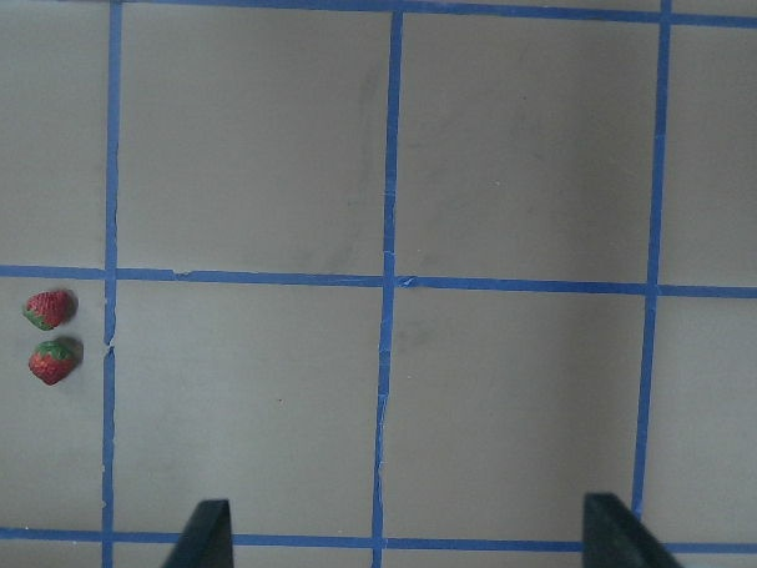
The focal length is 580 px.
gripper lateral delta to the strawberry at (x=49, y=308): Left 10.8 inches
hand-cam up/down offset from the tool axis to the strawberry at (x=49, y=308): Up 0.7 inches
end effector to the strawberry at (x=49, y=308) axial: 12.6 inches
